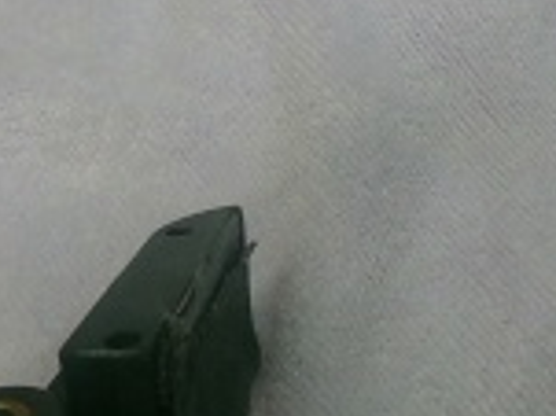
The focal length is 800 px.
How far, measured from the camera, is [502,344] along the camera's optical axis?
0.097 m

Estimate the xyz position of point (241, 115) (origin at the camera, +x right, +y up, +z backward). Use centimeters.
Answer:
(-0.5, 1.4, -12.9)

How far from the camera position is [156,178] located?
12.2 centimetres

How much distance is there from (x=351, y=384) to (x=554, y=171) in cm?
4.3

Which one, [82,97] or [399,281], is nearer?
[399,281]

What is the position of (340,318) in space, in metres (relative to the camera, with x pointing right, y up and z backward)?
(0.008, -0.014, -0.100)

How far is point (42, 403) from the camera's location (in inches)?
2.82

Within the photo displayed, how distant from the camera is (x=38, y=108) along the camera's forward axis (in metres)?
0.133

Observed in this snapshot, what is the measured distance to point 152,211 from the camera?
0.116m

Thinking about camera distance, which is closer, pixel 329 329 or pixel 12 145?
pixel 329 329

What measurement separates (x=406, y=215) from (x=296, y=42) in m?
0.038

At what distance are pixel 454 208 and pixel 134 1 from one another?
6.4 cm

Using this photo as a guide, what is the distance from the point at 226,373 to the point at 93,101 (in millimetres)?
62

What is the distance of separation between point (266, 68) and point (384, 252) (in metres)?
0.043

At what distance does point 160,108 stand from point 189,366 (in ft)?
0.209

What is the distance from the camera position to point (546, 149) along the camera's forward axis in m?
0.113

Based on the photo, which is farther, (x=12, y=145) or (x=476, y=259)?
(x=12, y=145)

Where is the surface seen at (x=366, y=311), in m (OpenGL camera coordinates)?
(0.011, -0.013, -0.100)

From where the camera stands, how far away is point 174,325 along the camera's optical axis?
0.076m

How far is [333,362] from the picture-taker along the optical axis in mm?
98

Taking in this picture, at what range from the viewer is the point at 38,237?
0.122 meters
